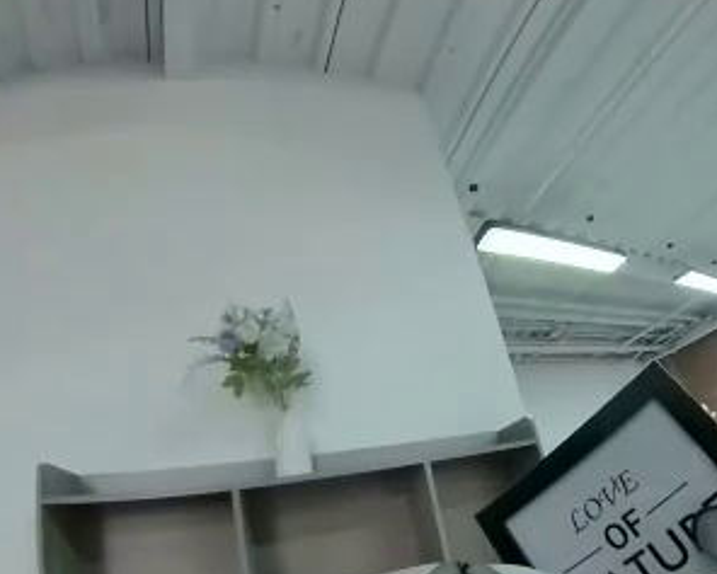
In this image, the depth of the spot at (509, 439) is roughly 71.1 cm.
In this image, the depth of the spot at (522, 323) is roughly 396.5 cm.
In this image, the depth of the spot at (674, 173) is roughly 217.7 cm.
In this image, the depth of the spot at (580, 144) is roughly 205.3 cm.
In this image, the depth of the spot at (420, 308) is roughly 95.8 cm.
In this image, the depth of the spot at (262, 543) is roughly 57.2 cm.
